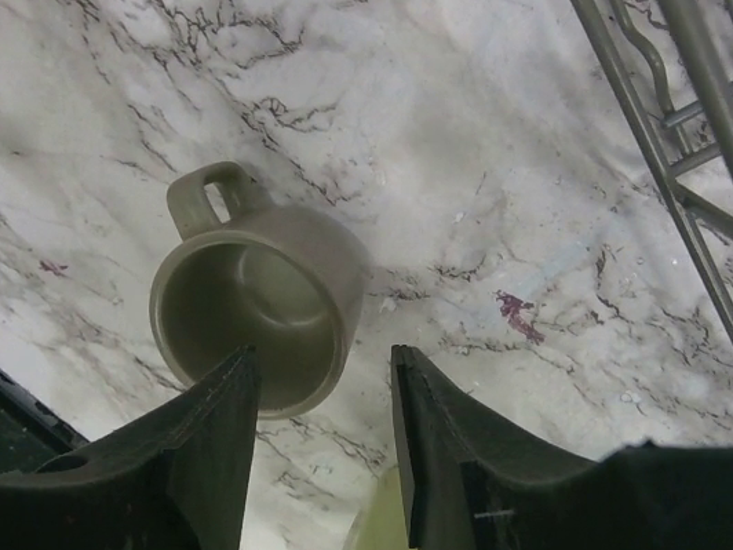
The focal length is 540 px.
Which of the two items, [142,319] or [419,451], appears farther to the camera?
[142,319]

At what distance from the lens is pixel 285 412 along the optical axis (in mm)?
180

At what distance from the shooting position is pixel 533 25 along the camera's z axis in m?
0.172

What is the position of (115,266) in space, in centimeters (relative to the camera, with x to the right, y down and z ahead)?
(-11.1, -0.4, 23.4)

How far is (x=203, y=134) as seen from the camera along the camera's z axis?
0.204 metres

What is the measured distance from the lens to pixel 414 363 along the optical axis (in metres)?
0.128

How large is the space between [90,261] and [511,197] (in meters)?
0.180

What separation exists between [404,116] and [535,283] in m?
0.078

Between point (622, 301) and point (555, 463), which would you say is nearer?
point (555, 463)

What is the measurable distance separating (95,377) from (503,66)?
0.229 m

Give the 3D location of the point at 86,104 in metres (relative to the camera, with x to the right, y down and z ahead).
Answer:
(-0.110, -0.067, 0.208)

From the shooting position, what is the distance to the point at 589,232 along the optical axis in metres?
0.192

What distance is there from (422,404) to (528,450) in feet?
0.090

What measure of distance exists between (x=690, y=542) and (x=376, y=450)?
22.5 cm

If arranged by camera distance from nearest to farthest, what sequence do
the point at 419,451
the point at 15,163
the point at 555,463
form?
the point at 555,463, the point at 419,451, the point at 15,163

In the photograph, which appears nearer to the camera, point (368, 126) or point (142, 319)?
point (368, 126)

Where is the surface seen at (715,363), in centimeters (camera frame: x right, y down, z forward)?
(12.9, 3.3, 20.2)

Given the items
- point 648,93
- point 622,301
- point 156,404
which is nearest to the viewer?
point 648,93

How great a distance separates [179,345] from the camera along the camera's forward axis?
0.598 feet

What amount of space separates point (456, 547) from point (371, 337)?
15.6 centimetres

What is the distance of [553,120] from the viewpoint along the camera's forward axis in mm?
181

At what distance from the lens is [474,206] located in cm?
19.6

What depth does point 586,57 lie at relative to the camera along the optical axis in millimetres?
173
